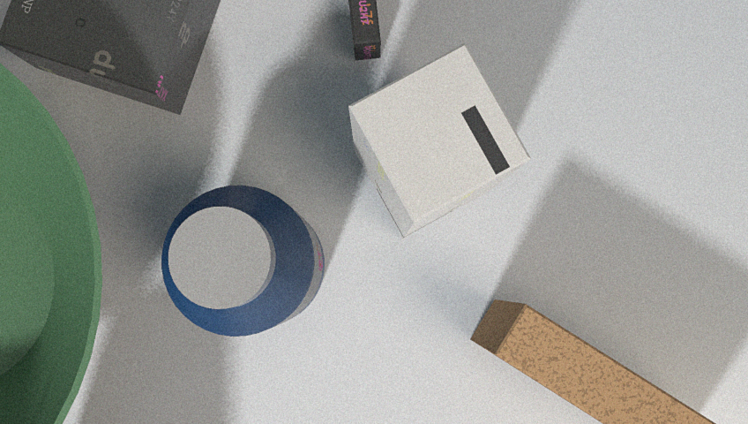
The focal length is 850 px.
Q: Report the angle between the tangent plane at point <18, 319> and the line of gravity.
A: 90°
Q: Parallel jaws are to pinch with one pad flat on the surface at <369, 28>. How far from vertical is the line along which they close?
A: 0°
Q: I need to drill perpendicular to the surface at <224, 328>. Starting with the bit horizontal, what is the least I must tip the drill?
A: 30°
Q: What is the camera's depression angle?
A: 85°
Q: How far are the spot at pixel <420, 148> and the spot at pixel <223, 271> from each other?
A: 2.7 inches
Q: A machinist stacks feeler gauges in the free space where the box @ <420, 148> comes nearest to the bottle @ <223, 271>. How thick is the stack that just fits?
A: 1.2 inches
